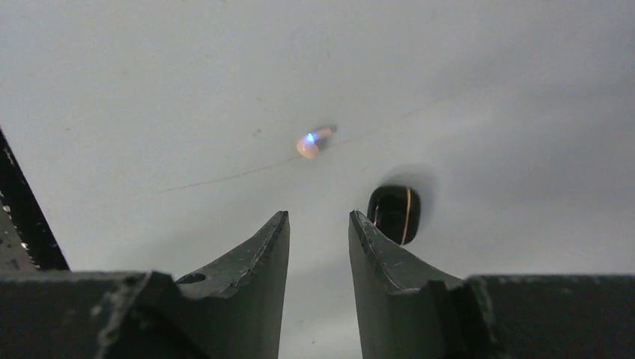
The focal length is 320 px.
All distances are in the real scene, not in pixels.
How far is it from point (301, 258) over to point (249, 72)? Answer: 16.2 cm
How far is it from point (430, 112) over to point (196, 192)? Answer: 20.5 cm
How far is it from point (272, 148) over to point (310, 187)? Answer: 4.5 cm
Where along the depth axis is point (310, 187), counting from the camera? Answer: 27.2 cm
